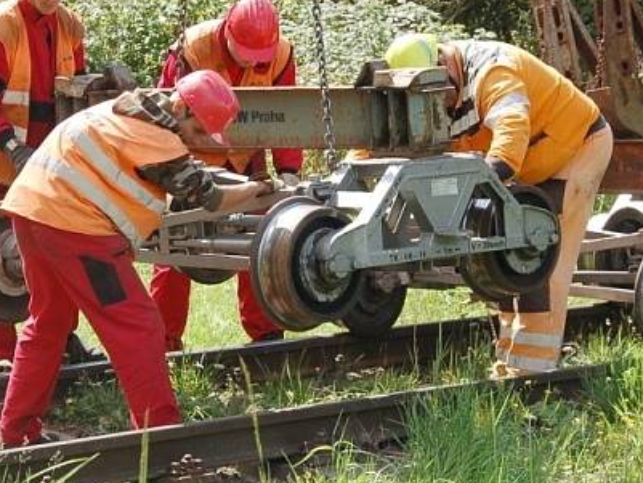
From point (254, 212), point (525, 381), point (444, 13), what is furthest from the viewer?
point (444, 13)

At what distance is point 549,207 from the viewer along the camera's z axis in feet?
25.2

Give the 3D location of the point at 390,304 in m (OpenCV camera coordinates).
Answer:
(0.35, 0.31, 8.15)

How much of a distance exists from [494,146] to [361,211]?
30.4 inches

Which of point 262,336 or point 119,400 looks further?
point 262,336

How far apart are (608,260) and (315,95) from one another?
307 centimetres

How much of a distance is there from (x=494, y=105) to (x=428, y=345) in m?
1.90

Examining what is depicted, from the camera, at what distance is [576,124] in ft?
26.0

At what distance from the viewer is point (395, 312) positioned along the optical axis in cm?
824

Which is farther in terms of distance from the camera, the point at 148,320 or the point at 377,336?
the point at 377,336

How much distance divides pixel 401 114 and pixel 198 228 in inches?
54.6

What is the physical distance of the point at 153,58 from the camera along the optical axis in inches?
623

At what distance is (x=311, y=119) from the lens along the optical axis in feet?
25.0

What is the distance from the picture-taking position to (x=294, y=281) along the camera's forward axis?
672 centimetres

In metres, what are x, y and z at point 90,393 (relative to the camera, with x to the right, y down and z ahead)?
(-1.09, 0.72, 7.63)

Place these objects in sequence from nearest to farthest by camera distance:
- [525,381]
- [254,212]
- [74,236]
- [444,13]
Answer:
1. [74,236]
2. [525,381]
3. [254,212]
4. [444,13]

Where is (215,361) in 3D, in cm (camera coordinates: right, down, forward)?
(-53, 61, 816)

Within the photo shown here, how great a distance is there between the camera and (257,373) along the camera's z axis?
27.0 feet

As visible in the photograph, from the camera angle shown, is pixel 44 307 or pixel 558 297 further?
pixel 558 297

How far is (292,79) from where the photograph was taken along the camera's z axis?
9144mm

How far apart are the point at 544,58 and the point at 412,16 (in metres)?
7.87

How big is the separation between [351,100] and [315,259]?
1153 millimetres

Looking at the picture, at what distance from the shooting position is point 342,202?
7242mm
